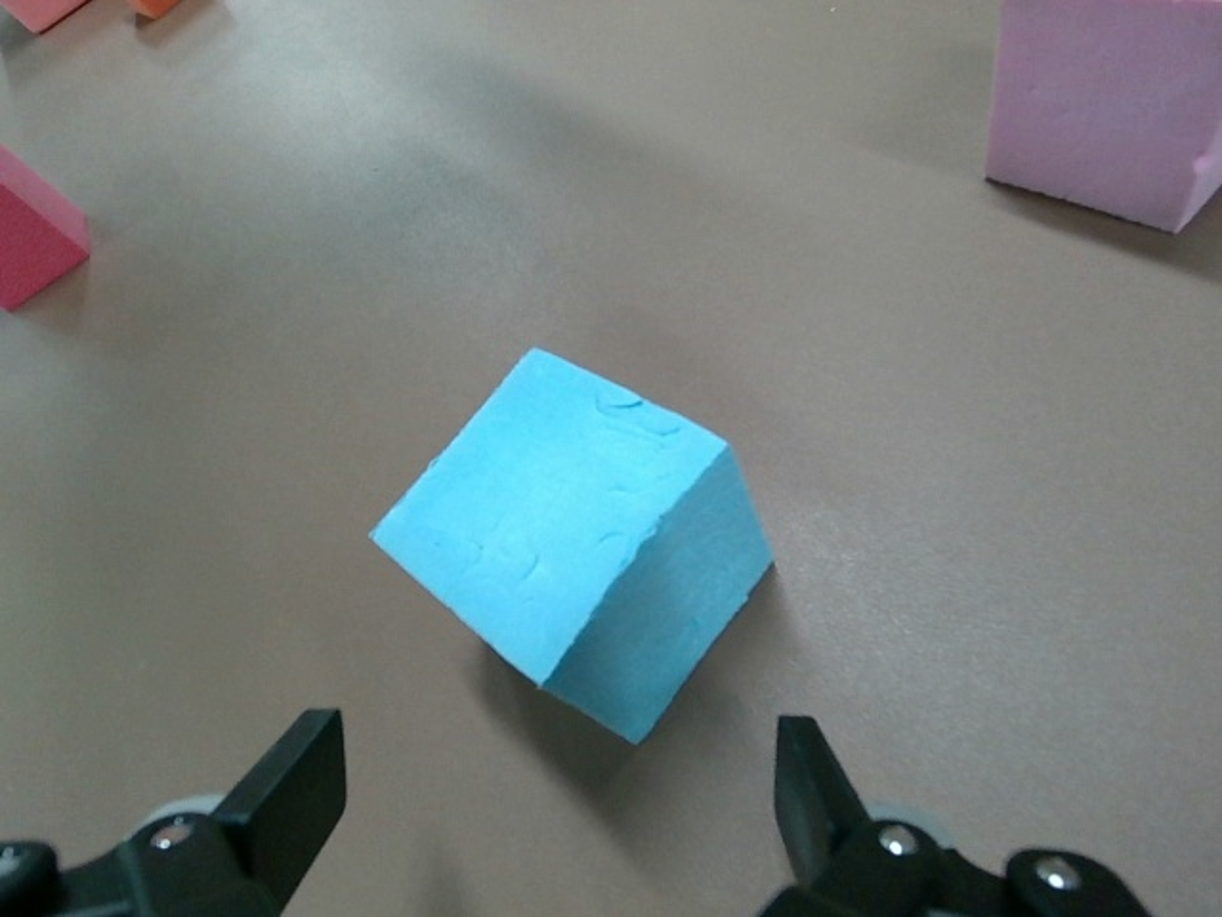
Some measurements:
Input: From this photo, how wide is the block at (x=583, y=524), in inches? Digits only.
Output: 3.2
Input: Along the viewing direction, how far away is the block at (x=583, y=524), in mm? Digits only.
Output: 149
